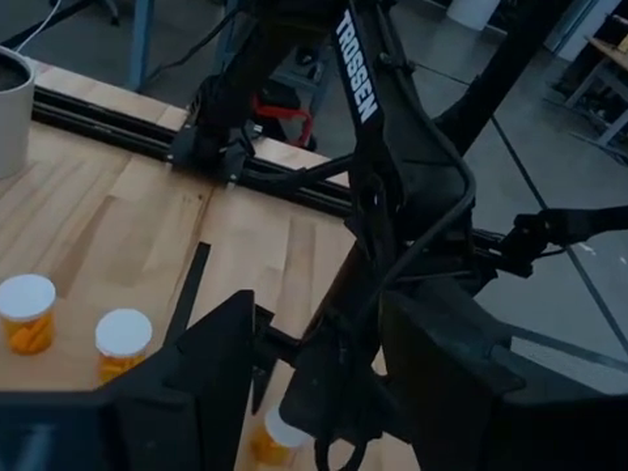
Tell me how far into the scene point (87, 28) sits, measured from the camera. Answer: 10 ft.
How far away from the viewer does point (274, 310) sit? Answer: 2 ft.
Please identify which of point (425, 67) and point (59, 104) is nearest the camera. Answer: Point (59, 104).
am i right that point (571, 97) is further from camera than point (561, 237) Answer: Yes.
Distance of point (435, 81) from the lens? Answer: 15 ft.
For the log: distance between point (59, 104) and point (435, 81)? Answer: 14 ft.
